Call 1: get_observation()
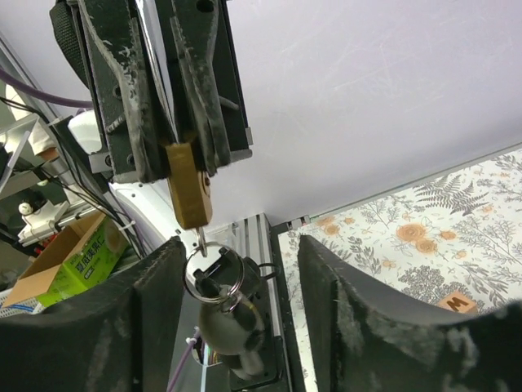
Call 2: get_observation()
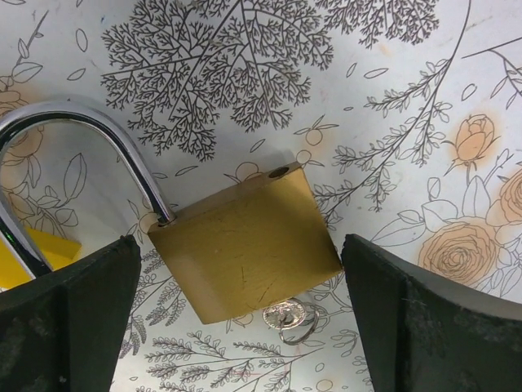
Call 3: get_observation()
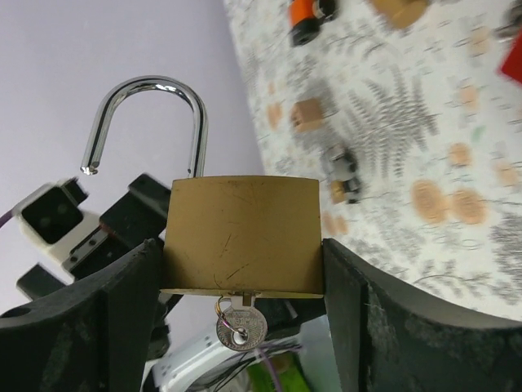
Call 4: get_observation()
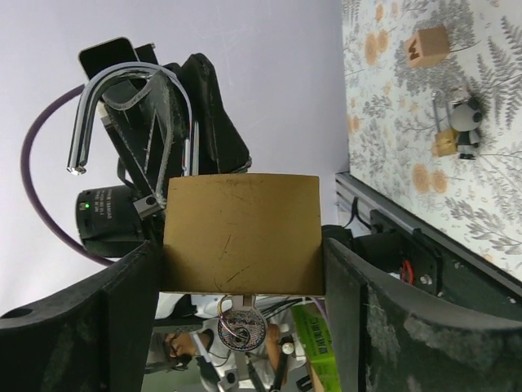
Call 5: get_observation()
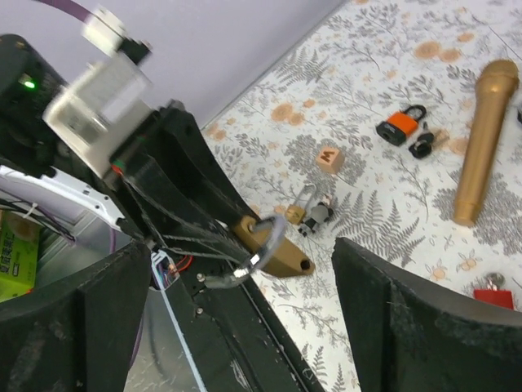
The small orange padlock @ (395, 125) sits 0.533 m from the camera.
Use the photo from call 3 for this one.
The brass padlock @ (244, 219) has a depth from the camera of 0.130 m.
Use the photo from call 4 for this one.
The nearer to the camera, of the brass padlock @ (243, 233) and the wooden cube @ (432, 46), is the brass padlock.
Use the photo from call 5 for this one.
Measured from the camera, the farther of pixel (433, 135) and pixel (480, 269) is pixel (433, 135).
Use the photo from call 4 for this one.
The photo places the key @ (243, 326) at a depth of 0.126 m.
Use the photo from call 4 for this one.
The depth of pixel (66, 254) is 0.807 m.
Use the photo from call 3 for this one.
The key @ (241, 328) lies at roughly 0.127 m from the camera.
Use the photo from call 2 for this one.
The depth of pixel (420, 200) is 0.158 m.
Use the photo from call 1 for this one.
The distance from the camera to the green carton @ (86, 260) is 0.782 m.
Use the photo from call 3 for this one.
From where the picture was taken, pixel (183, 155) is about 0.793 m away.
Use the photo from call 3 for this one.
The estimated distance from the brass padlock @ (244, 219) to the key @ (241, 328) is 0.040 m.
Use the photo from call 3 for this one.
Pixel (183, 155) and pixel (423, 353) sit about 0.769 m from each other.
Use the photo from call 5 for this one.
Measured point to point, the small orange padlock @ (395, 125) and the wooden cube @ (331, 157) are 0.104 m apart.
